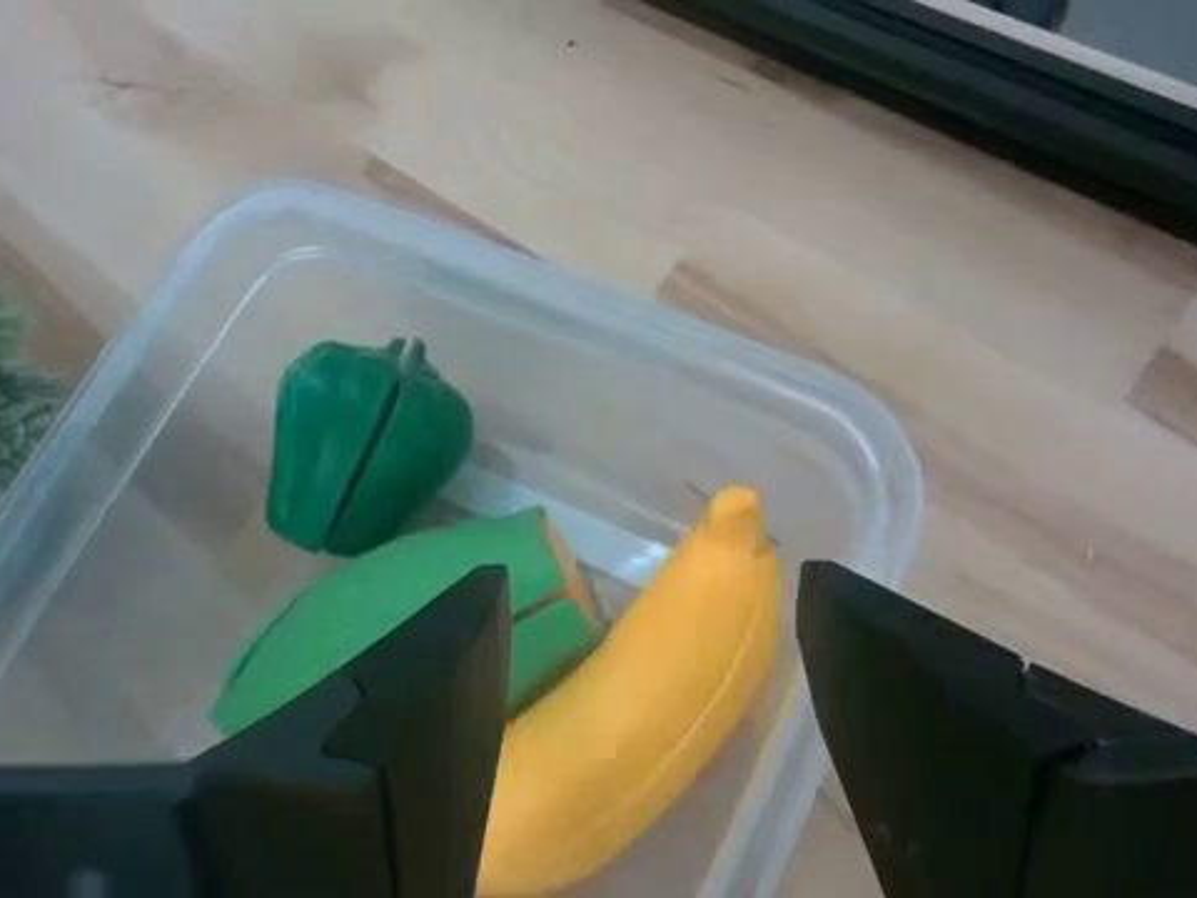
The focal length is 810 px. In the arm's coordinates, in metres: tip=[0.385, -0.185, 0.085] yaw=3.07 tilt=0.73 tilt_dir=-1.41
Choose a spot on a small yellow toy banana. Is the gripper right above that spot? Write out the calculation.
Small yellow toy banana: pixel (612, 744)
Where the gripper would land: (691, 644)
Offset right in the picture: about -0.016 m
Offset up in the picture: about -0.019 m
Picture right, in the arm's axes = (cos(yaw), sin(yaw)) = (cos(3.07), sin(3.07)) = (-0.997, 0.072)
Picture up, in the arm's axes = (-sin(yaw), cos(yaw)) = (-0.072, -0.997)
Move = offset right * picture right + offset up * picture up = -0.016 * (-0.997, 0.072) + (-0.019) * (-0.072, -0.997) = (0.017, 0.018) m
Goal = tip + move = (0.385, -0.185) + (0.017, 0.018) = (0.402, -0.167) m
Length of the move = sqrt(0.017^2 + 0.018^2) = 0.025 m
Lined up (within 0.02 m)? 0.025 >= 0.02, so no
